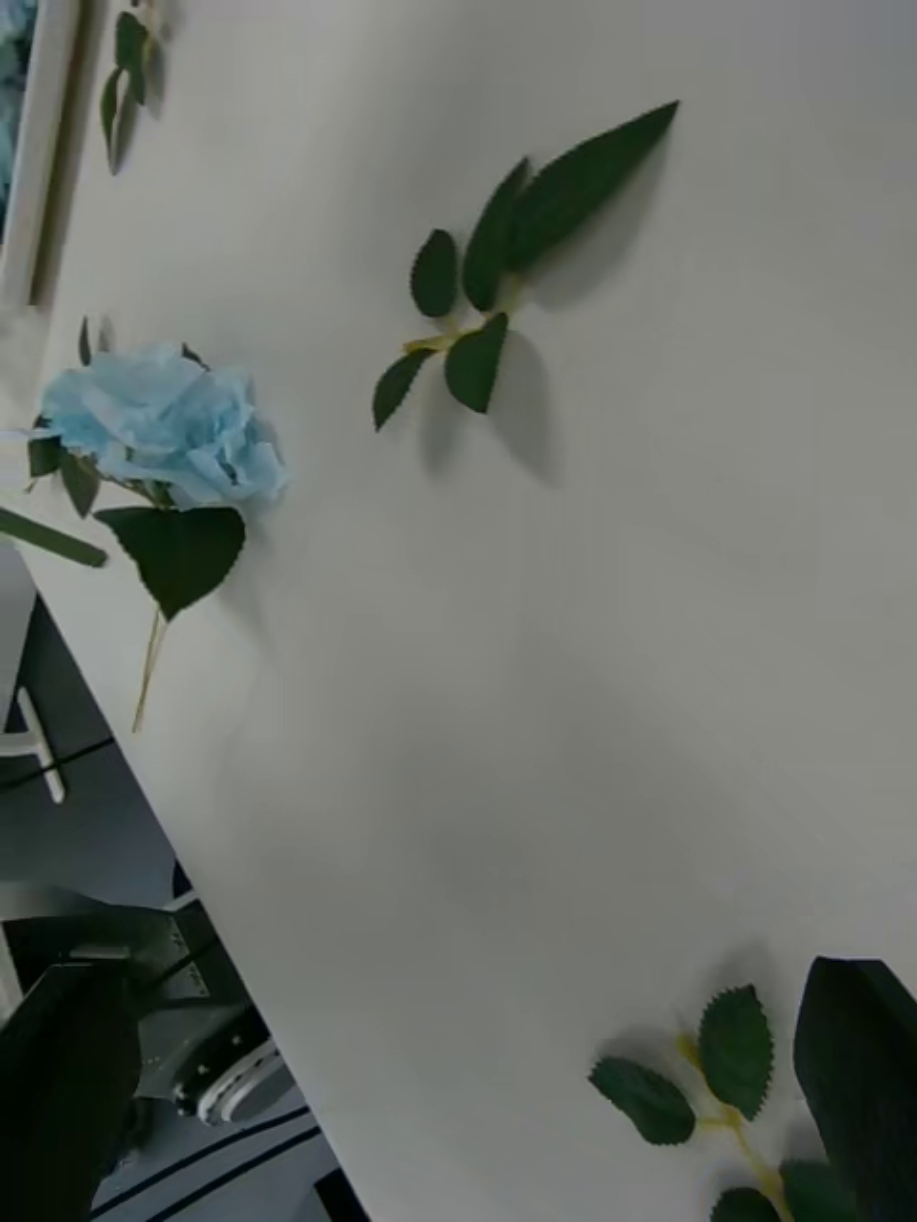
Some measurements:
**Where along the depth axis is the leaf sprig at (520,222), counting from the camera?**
I'd say 11.4 inches.

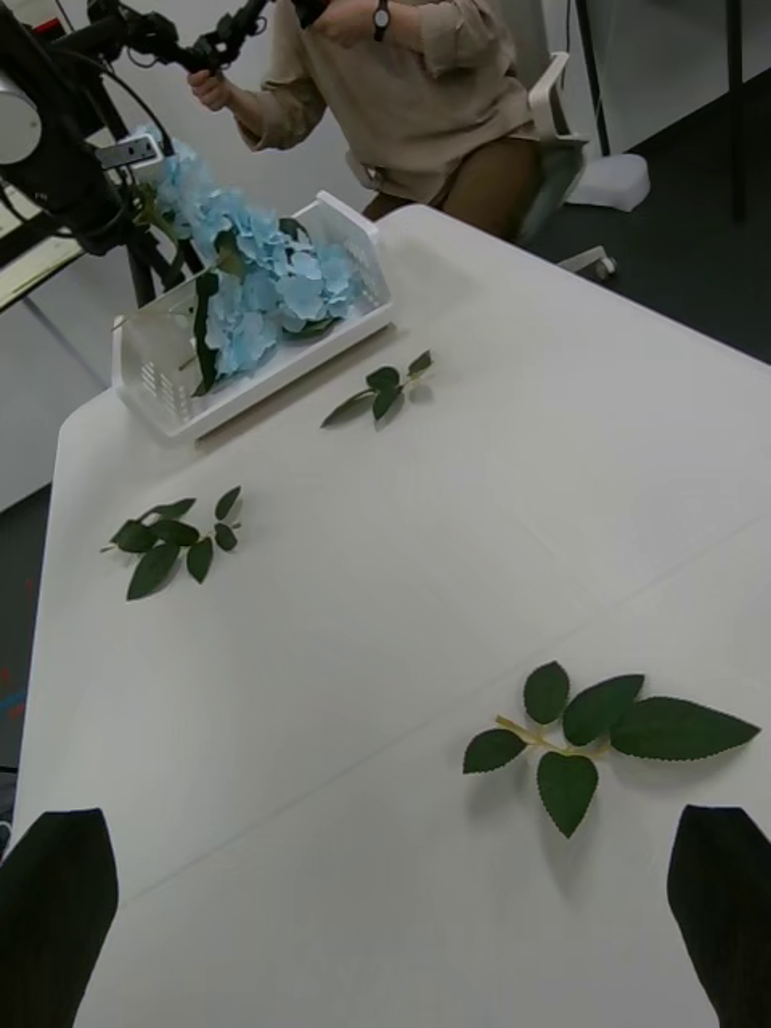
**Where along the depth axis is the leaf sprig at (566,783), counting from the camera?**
I'd say 13.2 inches.

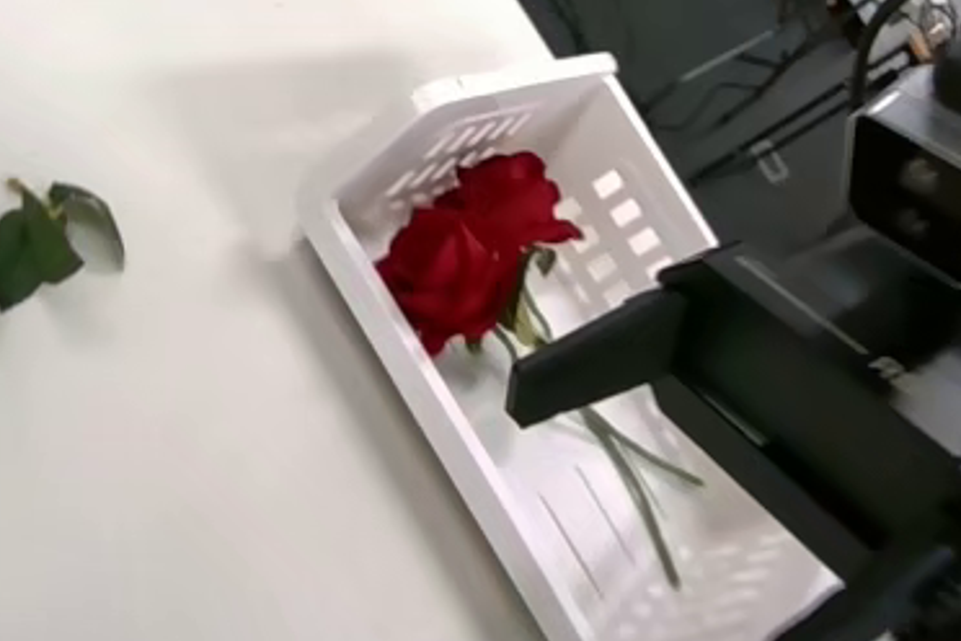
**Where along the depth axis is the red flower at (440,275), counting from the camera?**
I'd say 22.3 inches.

